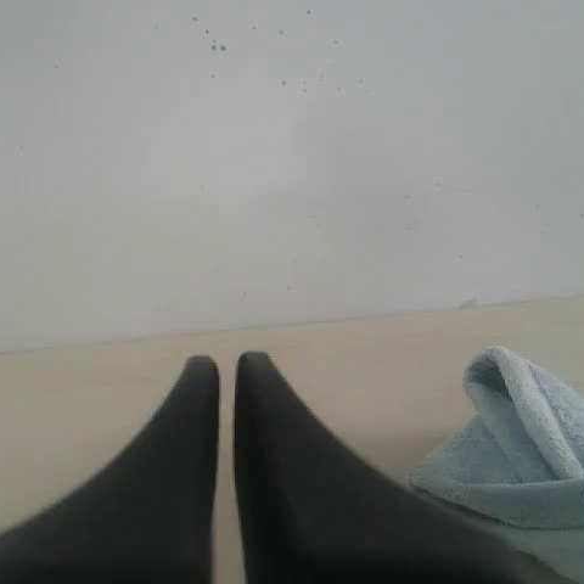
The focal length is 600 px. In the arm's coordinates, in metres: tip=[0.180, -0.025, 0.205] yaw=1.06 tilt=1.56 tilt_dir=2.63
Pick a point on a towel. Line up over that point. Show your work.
Towel: pixel (534, 469)
Going straight down, the gripper lands: below the image
Offset right in the image ≈ 0.176 m
Offset up in the image ≈ 0.195 m
Image right, in the arm's axes = (cos(yaw), sin(yaw)) = (cos(1.06), sin(1.06)) = (0.489, 0.872)
Image up, in the arm's axes = (-sin(yaw), cos(yaw)) = (-0.872, 0.489)
Move = offset right × image right + offset up × image up = 0.176 × (0.489, 0.872) + 0.195 × (-0.872, 0.489) = (-0.084, 0.249) m
New position = tip + move = (0.180, -0.025) + (-0.084, 0.249) = (0.096, 0.224) m
Length of the move = √((-0.084)² + 0.249²) = 0.263 m
Lined up before the move (within 0.02 m)? 0.263 ≥ 0.02, so no
